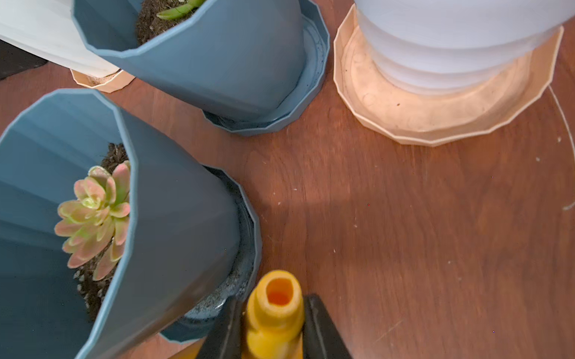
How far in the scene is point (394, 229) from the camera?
18.3 cm

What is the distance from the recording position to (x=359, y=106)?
196mm

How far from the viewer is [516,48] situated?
0.125 m

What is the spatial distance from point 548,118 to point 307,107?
0.526ft

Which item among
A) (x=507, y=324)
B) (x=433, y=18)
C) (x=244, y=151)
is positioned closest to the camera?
(x=433, y=18)

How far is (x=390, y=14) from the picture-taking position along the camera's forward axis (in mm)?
118

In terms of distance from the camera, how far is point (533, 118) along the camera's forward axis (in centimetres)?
17.2

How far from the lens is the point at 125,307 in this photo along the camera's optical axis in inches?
3.58

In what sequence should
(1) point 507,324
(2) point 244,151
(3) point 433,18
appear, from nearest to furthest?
(3) point 433,18 < (1) point 507,324 < (2) point 244,151

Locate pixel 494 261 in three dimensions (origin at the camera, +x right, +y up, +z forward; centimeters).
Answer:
(12.7, -4.7, 16.4)

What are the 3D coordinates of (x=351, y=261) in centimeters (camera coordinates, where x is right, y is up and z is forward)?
(4.5, -5.5, 18.7)

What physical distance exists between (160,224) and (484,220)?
19.1 centimetres

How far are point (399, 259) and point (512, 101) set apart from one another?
121mm

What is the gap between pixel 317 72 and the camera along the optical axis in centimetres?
20.8

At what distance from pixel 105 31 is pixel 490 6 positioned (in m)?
0.217

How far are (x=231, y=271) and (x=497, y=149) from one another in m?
0.207

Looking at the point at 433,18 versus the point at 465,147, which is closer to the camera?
the point at 433,18

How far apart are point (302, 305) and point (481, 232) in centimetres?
15.0

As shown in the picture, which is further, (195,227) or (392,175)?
(392,175)

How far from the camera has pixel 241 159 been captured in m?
0.227

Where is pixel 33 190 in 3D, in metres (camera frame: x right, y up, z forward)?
(-0.171, -0.007, 0.159)

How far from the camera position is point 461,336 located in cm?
16.2
